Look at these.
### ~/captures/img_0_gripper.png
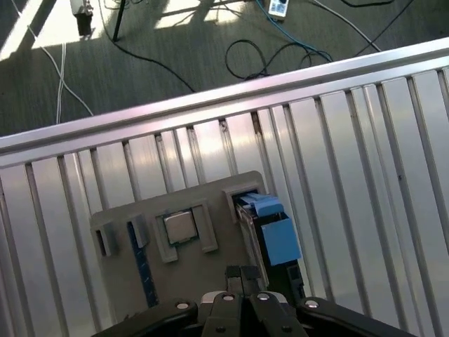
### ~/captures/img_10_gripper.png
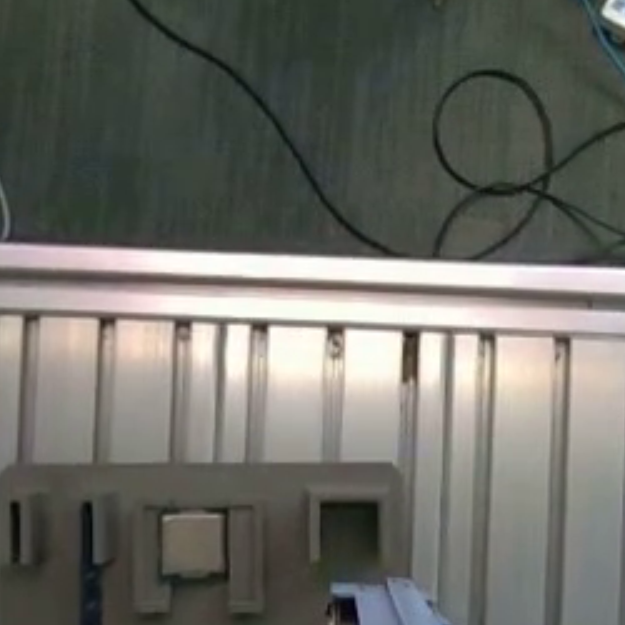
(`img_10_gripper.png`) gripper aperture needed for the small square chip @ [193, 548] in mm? 31
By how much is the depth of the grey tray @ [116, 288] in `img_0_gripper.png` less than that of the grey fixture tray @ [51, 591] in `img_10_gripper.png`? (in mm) 183
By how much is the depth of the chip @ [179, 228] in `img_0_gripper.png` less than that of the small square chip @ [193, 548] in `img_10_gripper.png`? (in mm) 187
